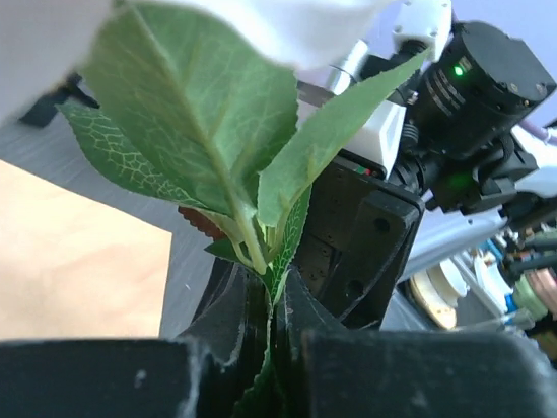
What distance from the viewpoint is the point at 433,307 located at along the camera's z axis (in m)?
0.919

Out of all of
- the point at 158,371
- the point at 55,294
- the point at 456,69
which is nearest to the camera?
the point at 158,371

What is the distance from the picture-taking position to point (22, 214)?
394 millimetres

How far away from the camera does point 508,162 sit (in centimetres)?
27.4

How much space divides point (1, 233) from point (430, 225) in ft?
1.562

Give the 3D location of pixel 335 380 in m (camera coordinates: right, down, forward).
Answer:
(0.005, 0.014, 0.031)

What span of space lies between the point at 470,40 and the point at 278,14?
0.541ft

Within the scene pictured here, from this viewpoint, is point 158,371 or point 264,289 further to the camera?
point 264,289

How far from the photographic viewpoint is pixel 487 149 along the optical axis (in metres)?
0.251

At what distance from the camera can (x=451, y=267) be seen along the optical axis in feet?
3.224

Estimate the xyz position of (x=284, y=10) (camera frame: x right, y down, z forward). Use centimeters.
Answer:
(0.1, -3.7, 7.4)

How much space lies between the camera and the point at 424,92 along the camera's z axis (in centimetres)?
21.9

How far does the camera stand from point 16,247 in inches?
14.78

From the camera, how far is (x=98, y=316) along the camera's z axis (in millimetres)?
398

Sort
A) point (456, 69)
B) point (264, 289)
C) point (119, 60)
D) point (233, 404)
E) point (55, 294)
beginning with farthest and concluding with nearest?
point (55, 294) > point (456, 69) > point (264, 289) > point (119, 60) > point (233, 404)

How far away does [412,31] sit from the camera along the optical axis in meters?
0.170

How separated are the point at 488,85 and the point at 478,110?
14 mm

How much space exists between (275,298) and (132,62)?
0.063 meters

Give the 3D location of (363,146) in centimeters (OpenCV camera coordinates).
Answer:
(3.9, -2.8, 18.3)

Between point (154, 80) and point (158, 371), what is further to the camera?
point (154, 80)

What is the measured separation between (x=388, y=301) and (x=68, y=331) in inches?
12.33

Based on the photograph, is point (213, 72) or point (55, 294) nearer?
point (213, 72)
